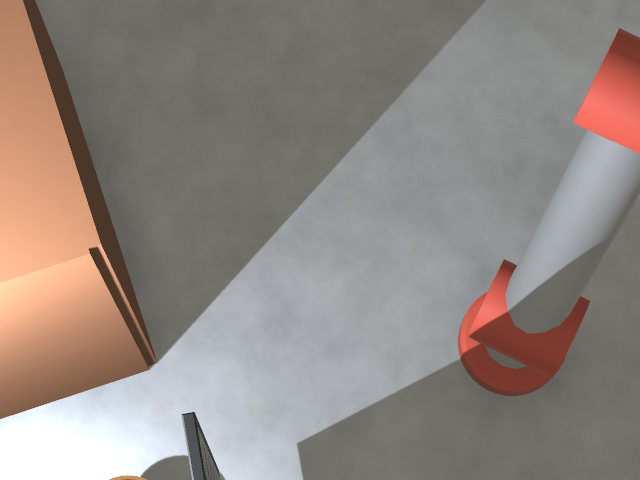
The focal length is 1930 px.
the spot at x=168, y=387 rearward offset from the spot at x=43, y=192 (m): 0.47
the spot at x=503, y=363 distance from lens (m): 1.62
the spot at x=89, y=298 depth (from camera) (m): 1.31
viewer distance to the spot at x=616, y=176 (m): 1.32
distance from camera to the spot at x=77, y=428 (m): 1.66
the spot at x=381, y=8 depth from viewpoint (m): 1.74
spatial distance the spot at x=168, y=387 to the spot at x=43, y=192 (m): 0.50
